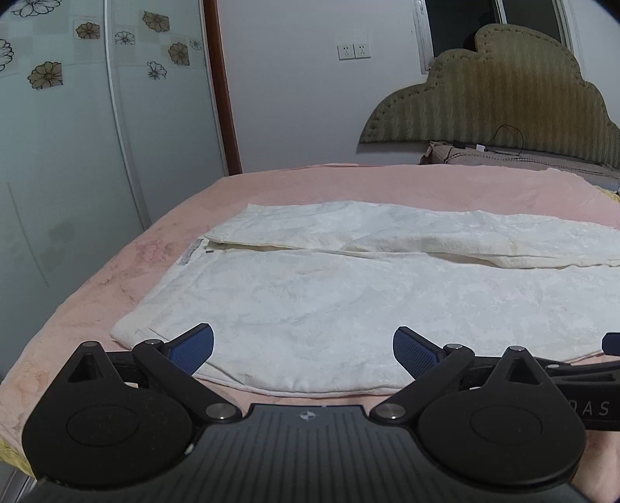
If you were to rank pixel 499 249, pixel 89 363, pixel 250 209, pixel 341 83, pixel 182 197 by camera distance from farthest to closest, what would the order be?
pixel 341 83
pixel 182 197
pixel 250 209
pixel 499 249
pixel 89 363

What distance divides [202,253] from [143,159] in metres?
0.795

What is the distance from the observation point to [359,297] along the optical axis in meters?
0.282

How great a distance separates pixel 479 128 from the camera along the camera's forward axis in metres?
1.264

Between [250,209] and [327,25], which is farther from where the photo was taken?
[327,25]

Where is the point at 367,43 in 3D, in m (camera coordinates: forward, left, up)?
(1.210, -0.328, 1.171)

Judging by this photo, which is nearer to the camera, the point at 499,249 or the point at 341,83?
the point at 499,249

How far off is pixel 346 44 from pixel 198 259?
149.4 cm

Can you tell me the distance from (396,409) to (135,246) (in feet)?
1.651

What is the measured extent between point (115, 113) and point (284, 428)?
1.076 m

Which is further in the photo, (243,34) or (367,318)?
(243,34)

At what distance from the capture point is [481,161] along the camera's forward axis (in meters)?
1.071

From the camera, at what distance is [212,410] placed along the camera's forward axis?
0.201 ft

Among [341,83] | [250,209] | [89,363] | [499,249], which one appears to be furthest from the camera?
[341,83]

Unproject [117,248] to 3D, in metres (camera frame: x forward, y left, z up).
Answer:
(0.806, 0.627, 0.033)

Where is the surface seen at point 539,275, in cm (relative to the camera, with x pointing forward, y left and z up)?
(26.2, -28.0, -2.0)

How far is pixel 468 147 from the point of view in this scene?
124.9 centimetres

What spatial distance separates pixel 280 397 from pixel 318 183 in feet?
1.876

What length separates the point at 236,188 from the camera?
69.7 centimetres

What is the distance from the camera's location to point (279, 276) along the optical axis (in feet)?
1.073

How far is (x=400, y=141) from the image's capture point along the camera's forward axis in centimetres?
143.7

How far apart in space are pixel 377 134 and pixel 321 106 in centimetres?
34.9

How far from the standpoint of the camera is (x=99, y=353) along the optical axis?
0.076 meters
